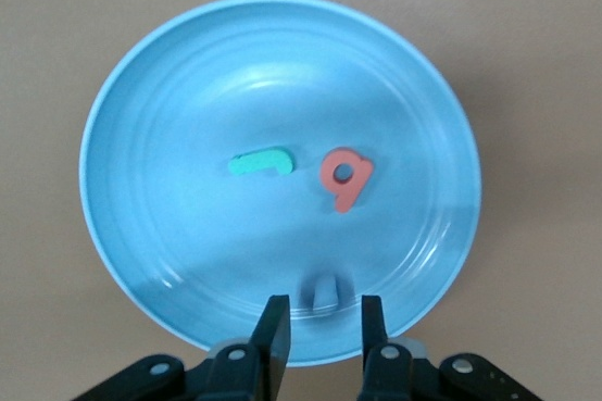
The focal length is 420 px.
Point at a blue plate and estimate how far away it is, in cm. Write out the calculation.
Pixel: (197, 90)
Opposite edges: (82, 138), (477, 218)
Size in pixels = √((477 − 82)² + (218 − 138)²) = 403 px
Real size ≈ 19.5 cm
Depth = focal length × real size / size in pixels = 420 × 19.5 / 403 = 20.3 cm
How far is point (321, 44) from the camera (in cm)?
20.3
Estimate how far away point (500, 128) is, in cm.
22.7
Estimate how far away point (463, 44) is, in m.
0.214
